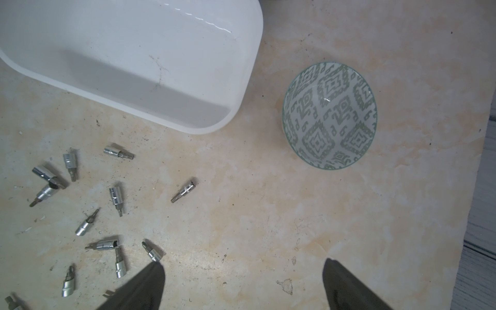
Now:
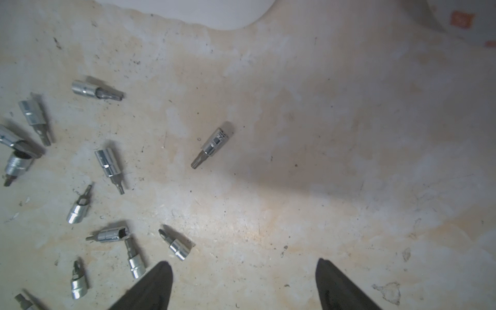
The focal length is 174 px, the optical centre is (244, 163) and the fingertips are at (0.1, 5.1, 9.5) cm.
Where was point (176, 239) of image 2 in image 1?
[153, 249]
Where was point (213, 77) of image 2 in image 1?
[190, 153]
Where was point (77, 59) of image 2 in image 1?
[109, 133]
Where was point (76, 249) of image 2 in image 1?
[72, 257]
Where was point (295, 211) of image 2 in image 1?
[231, 232]
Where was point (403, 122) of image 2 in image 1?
[287, 186]
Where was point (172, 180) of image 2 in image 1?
[156, 209]
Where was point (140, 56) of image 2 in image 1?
[149, 136]
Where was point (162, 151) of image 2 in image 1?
[153, 191]
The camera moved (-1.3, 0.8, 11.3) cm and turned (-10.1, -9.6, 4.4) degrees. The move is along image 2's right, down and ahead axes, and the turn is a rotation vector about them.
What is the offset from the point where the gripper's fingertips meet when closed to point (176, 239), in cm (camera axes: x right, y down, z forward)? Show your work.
Match in image 1: (153, 249)
Lens distortion: small, but non-square pixels can throw off triangulation
Estimated depth ~ 15.4 cm
Right of the camera ~ -6.1 cm
Down from the camera ~ 6.3 cm
Offset = (right, down, depth) - fingertips = (-6.1, 6.3, 15.4) - (0.1, 5.1, 9.5) = (-6.2, 1.2, 5.9) cm
Would closing now pinch that exact spot? no
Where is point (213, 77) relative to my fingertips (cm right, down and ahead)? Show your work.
Match in image 1: (190, 153)
Lens distortion: small, but non-square pixels can throw off triangulation
Estimated depth ~ 13.2 cm
Right of the camera ~ -2.4 cm
Down from the camera ~ -6.1 cm
Offset = (right, down, depth) - fingertips = (-2.4, -6.1, 13.2) - (0.1, 5.1, 9.5) = (-2.5, -11.2, 3.7) cm
Would closing now pinch that exact spot? no
